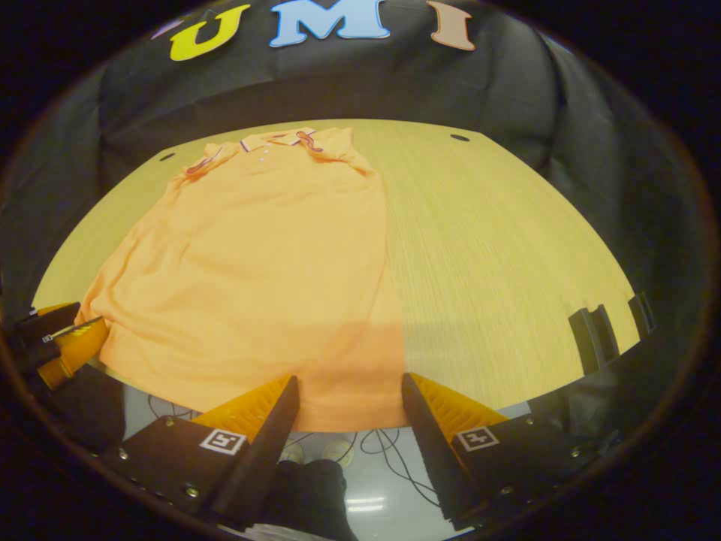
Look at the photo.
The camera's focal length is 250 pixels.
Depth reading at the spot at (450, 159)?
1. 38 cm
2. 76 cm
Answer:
1.
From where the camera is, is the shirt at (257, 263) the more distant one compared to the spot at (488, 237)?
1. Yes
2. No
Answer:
2.
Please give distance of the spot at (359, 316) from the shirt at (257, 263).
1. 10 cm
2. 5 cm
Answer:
1.
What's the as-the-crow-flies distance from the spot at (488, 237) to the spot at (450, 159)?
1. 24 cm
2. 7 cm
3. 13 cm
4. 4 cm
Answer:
1.
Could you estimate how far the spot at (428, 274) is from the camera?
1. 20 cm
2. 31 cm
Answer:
1.
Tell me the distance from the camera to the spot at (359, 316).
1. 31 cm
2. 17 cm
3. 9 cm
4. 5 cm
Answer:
2.
